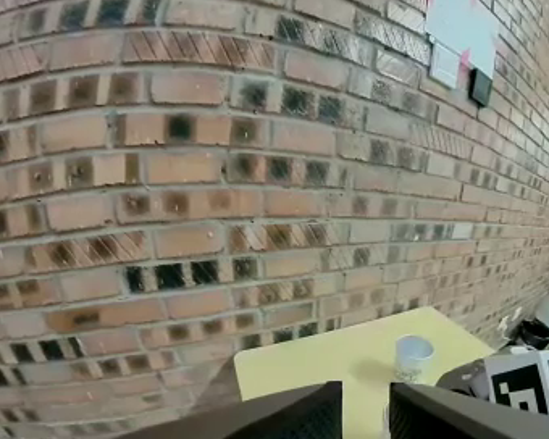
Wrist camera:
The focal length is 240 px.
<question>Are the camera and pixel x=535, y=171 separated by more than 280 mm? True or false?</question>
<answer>true</answer>
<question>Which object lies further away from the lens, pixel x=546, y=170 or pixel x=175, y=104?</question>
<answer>That's pixel x=546, y=170.</answer>
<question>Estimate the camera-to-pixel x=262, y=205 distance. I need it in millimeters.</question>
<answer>I'd say 450 mm.</answer>
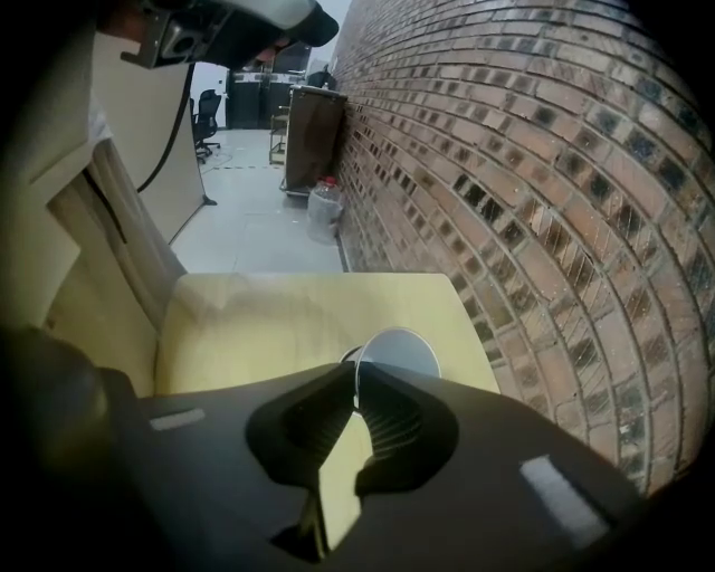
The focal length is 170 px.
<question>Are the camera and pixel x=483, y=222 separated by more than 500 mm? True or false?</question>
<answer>false</answer>
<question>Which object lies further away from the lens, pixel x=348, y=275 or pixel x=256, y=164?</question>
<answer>That's pixel x=256, y=164.</answer>
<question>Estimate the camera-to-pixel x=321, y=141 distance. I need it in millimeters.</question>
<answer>I'd say 1148 mm.</answer>
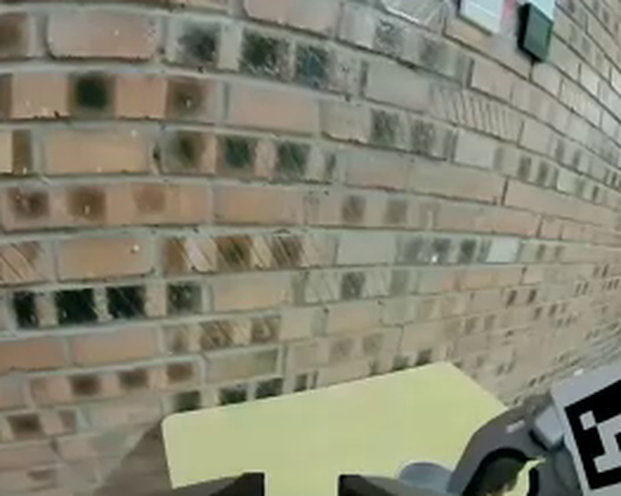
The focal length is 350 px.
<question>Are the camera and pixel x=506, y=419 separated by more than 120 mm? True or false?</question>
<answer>true</answer>
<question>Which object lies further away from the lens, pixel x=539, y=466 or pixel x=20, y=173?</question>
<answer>That's pixel x=20, y=173.</answer>
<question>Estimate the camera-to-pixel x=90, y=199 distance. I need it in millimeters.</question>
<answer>I'd say 353 mm.</answer>
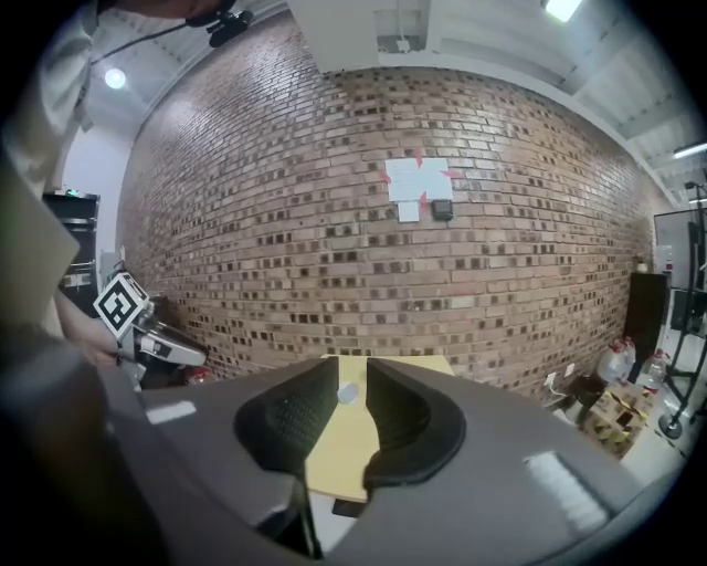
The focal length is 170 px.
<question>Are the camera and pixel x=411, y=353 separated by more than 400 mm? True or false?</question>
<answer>true</answer>
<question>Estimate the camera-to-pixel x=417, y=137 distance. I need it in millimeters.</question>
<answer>I'd say 658 mm.</answer>
